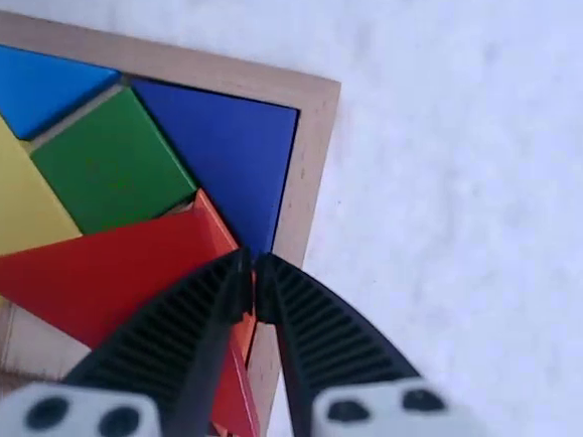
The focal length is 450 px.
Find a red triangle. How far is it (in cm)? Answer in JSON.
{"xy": [101, 276], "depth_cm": 12.4}
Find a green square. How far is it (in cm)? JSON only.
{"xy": [111, 160], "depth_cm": 12.8}
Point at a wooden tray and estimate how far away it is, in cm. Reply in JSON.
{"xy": [313, 165], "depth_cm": 12.9}
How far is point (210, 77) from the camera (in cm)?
12.7
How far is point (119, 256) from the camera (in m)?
0.12
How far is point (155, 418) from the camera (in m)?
0.07
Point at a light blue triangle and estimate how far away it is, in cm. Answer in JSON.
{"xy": [30, 79], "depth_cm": 12.7}
